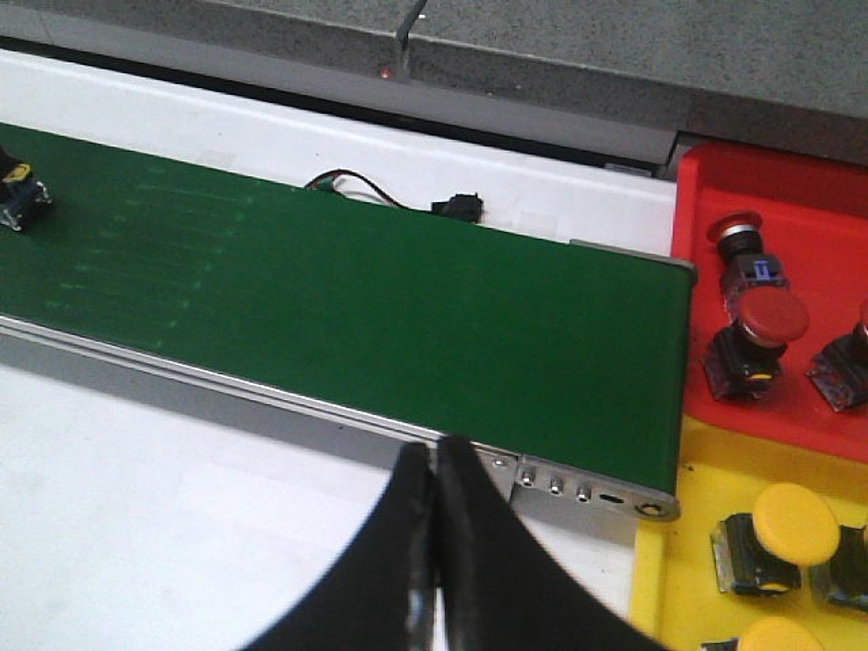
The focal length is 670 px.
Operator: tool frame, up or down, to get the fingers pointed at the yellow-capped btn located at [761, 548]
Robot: Down.
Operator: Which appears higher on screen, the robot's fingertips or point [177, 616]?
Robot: The robot's fingertips.
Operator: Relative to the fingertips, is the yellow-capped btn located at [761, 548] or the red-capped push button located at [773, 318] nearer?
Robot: The yellow-capped btn.
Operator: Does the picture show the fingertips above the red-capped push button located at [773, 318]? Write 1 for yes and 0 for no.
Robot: 0.
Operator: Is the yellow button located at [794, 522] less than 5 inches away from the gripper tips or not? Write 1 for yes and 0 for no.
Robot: 0
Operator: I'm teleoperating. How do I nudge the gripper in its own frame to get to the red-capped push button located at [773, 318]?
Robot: Right by 7.4 inches, down by 2.6 inches, forward by 10.1 inches.
